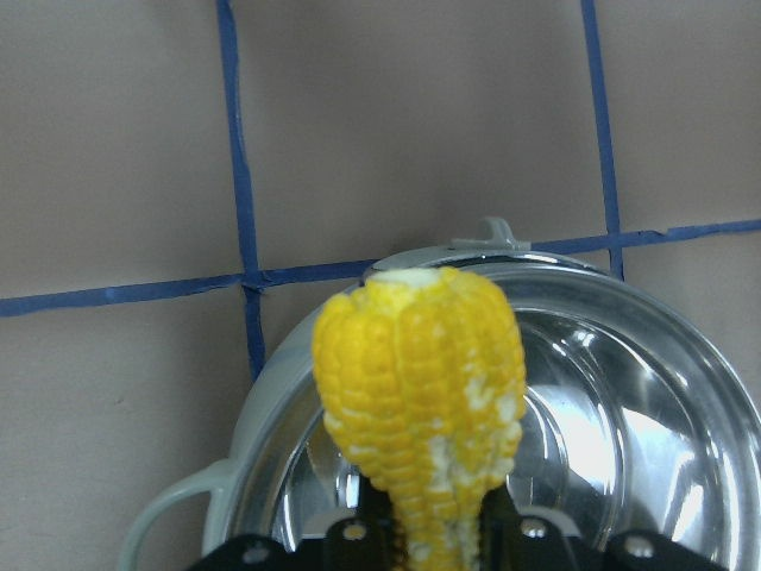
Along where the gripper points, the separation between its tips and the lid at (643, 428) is 10.5 cm.
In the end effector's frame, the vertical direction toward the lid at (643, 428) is down.
